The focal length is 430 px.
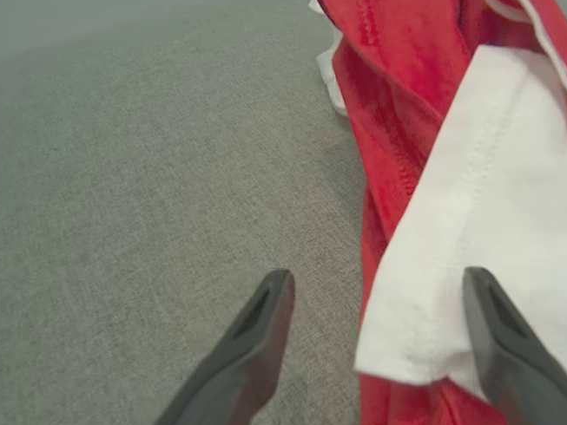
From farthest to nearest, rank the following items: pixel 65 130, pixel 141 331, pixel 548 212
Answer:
pixel 65 130, pixel 141 331, pixel 548 212

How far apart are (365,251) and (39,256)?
135mm

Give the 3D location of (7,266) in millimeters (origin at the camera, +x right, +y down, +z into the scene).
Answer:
(-112, 23, 195)

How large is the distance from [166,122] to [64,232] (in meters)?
0.087

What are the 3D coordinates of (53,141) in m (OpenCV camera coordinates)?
(-0.124, -0.038, 0.263)

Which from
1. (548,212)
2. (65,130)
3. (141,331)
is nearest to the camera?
(548,212)

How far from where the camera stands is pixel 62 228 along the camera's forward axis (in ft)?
0.679

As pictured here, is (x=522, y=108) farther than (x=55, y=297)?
No

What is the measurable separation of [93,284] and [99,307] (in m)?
0.013

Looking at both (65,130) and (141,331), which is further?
(65,130)

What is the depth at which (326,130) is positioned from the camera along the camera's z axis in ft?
0.770

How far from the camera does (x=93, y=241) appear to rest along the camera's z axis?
198 mm

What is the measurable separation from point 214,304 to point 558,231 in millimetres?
118

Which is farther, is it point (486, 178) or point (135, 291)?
point (135, 291)

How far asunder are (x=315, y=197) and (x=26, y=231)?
0.421 feet

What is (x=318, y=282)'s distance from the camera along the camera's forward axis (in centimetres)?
16.2

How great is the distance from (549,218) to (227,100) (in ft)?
0.673

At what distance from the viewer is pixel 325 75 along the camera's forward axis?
0.907 feet

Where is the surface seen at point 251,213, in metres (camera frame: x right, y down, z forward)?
(-0.013, 0.001, 0.195)

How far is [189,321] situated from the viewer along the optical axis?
0.158 metres

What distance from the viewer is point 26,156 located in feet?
0.839

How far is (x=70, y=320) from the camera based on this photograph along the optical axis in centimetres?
16.8

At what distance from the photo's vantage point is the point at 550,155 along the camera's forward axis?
118 mm
